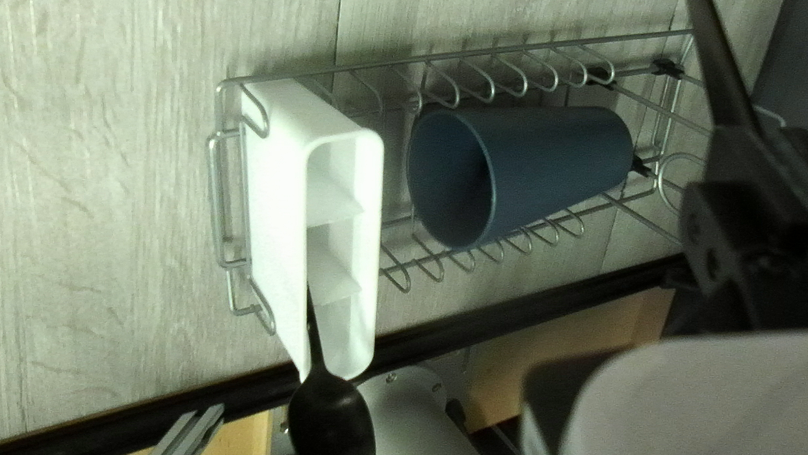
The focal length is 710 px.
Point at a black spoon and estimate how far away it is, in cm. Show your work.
Position in the image: (331, 424)
Edges: (287, 423), (355, 387)
Size in pixels = √((355 − 287)² + (423 − 387)²) = 77 px
Actual size ≈ 3.7 cm
Depth = focal length × actual size ÷ size in pixels = 710 × 3.7 ÷ 77 = 34.1 cm
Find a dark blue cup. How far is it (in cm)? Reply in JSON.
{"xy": [513, 170], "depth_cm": 42.3}
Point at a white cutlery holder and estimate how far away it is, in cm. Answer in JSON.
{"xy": [318, 219], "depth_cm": 35.3}
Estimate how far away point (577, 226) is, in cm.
63.8
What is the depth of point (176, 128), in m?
0.390
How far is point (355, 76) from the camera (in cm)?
44.0
